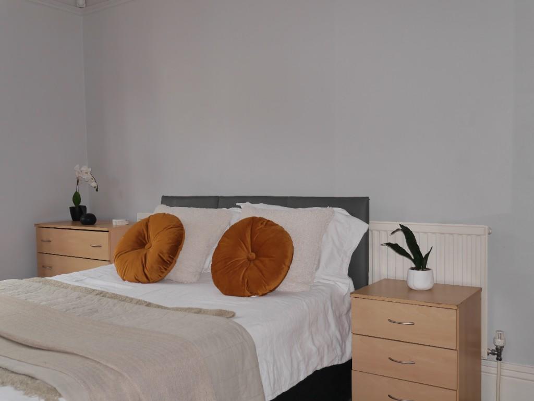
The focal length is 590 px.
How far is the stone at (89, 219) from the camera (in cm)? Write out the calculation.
Endpoints: (80, 219), (96, 219)
Physical size ~ 10.6 cm
Size in the image = 96 - 80 = 16 px
Depth = focal length * physical size / size in the image = 590 * 10.6 / 16 = 390.9 cm
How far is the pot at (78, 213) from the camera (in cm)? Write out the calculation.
Endpoints: (69, 212), (86, 212)
Physical size ~ 11.8 cm
Size in the image = 86 - 69 = 17 px
Depth = focal length * physical size / size in the image = 590 * 11.8 / 17 = 409.5 cm
